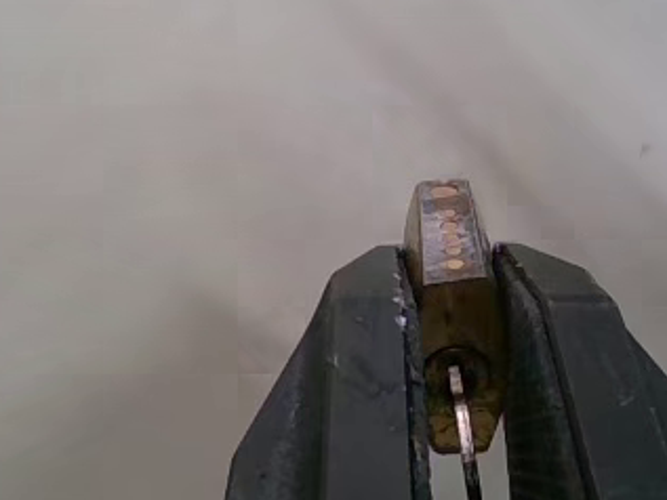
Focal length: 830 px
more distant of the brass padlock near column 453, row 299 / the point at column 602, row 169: the point at column 602, row 169
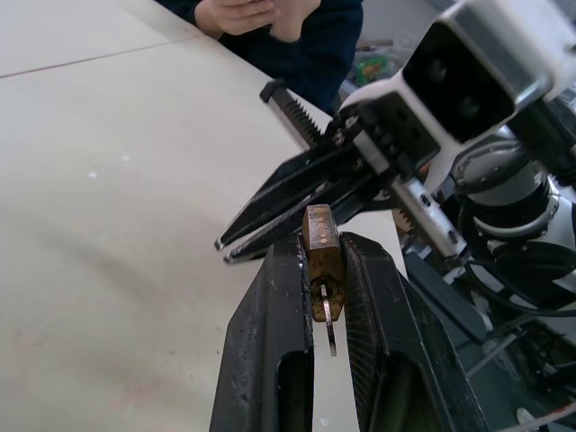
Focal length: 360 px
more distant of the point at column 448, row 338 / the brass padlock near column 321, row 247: the brass padlock near column 321, row 247
